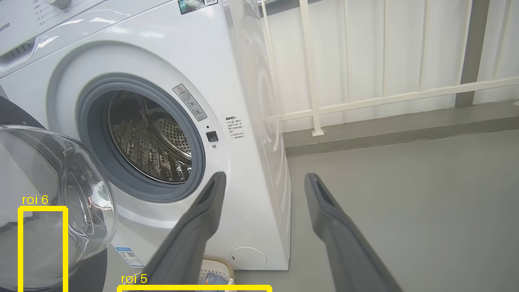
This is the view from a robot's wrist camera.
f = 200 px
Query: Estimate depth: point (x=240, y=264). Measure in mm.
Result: 609 millimeters
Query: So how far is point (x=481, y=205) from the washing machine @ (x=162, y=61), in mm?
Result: 1028 millimeters
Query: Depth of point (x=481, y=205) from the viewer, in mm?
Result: 634 millimeters
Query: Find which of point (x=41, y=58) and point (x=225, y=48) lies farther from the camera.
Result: Point (x=41, y=58)
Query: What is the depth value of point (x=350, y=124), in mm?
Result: 1360 millimeters
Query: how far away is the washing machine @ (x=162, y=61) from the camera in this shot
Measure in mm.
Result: 375 millimeters
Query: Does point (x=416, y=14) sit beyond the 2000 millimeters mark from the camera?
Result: No
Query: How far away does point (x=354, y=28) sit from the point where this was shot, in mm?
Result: 1073 millimeters
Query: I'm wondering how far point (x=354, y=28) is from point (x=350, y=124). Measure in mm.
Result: 564 millimeters
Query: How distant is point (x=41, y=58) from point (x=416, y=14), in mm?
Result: 1495 millimeters
